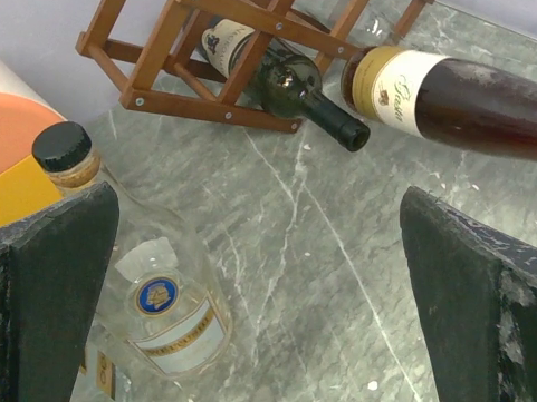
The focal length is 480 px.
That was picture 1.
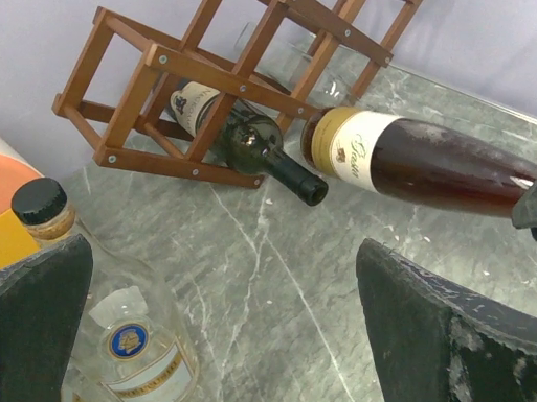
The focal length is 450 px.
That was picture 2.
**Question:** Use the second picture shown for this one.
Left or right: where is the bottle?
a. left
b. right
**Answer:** b. right

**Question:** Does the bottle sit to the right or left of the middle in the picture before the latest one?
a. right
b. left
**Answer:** a. right

